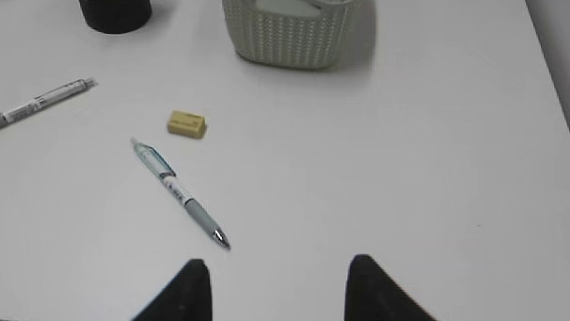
Input: Measured only along the gripper's pointing direction, how far away from the fingertips is the pen in cm?
Output: 26
Input: Is the pen right of the gripper or left of it?
Output: left
